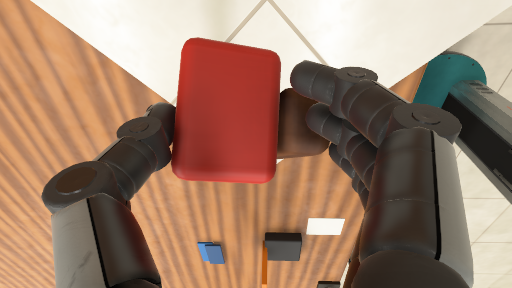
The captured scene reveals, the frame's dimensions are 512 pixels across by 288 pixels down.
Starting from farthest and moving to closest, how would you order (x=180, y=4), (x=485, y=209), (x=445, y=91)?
1. (x=485, y=209)
2. (x=445, y=91)
3. (x=180, y=4)

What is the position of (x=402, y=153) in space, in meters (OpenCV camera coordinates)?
(0.036, 0.002, 0.061)

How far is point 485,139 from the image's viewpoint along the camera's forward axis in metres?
0.877

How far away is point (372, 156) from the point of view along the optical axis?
96 millimetres

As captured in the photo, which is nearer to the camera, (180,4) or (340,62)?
(180,4)

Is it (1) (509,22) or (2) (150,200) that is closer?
(2) (150,200)

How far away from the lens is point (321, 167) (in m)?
0.631

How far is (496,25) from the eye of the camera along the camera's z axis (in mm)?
1114

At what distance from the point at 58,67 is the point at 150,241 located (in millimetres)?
642

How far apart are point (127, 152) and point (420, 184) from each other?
0.321ft

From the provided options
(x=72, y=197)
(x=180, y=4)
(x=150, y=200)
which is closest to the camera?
(x=72, y=197)

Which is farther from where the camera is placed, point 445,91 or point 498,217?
point 498,217

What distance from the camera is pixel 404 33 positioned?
414 millimetres

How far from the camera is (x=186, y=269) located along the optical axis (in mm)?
1025

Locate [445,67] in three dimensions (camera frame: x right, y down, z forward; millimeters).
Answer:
(748, -302, 991)

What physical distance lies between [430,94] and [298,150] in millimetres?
1190

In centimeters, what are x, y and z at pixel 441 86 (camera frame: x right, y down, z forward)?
(77.0, -23.9, 104.1)

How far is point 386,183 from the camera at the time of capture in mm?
57

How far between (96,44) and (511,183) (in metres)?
1.172

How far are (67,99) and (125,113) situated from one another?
120mm

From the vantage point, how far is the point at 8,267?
1.082 m

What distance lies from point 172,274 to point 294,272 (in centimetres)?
51.1

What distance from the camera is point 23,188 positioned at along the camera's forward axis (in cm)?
73.3
